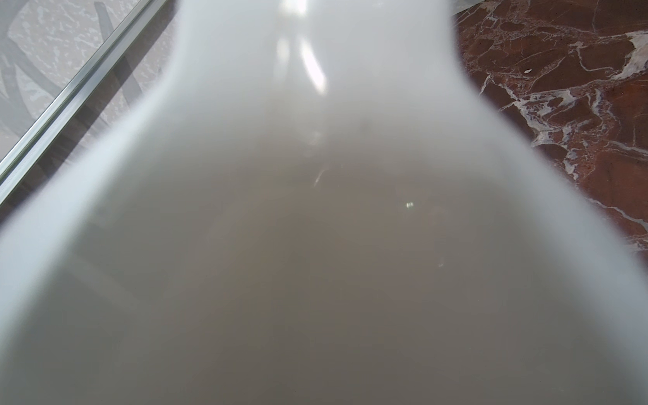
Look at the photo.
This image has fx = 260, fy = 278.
**Question:** Tell me the distance from the viewpoint to the surface at (140, 66).
A) 50.4 cm B) 12.1 cm C) 24.7 cm D) 102.6 cm
**Answer:** A

**Question:** Length of the straight line joining the surface at (140, 66) and the surface at (468, 25)?
A) 63.3 cm B) 42.8 cm
**Answer:** A

**Question:** Give me the depth of the surface at (611, 50).
A) 16.4 cm B) 31.3 cm
**Answer:** B

**Question:** Distance of the surface at (468, 25) from the lens?
A) 219.4 cm B) 47.6 cm C) 471.0 cm D) 102.2 cm
**Answer:** B

**Question:** Can you tell me which is farther away, the surface at (612, 49) or the surface at (61, 14)?
A) the surface at (61, 14) B) the surface at (612, 49)
**Answer:** A

**Question:** Estimate depth: the surface at (140, 0).
A) 135.1 cm B) 221.7 cm C) 82.4 cm D) 50.2 cm
**Answer:** D

**Question:** What's the depth to the surface at (53, 174)?
A) 89.2 cm B) 41.1 cm
**Answer:** B

**Question:** The surface at (611, 50) is how far from the surface at (61, 14)?
A) 80.0 cm B) 122.5 cm
**Answer:** A

